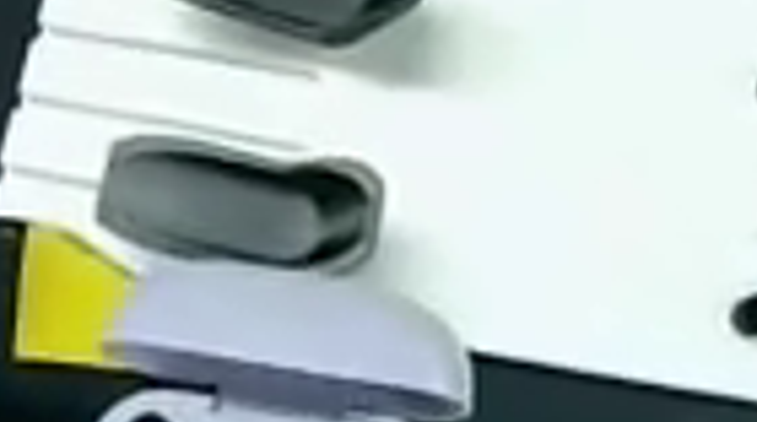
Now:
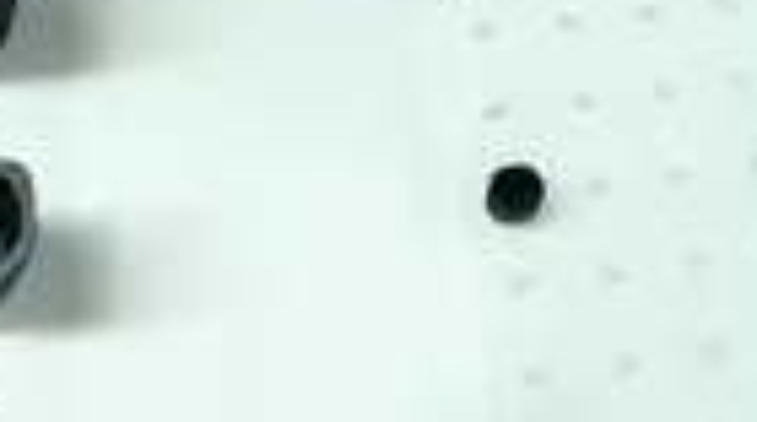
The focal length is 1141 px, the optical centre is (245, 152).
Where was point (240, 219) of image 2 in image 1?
[562, 36]
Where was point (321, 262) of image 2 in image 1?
[619, 91]
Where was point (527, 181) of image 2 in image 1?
out of view
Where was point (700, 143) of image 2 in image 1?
out of view
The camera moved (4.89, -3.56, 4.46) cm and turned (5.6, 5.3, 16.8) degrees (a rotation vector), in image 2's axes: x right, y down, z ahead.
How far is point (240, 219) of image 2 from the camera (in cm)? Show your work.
Match in image 1: (562, 36)
Lens distortion: too large to triangulate
Estimated depth ≈ 25.3 cm
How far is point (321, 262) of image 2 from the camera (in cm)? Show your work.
Match in image 1: (619, 91)
Lens distortion: too large to triangulate
Estimated depth ≈ 24.8 cm
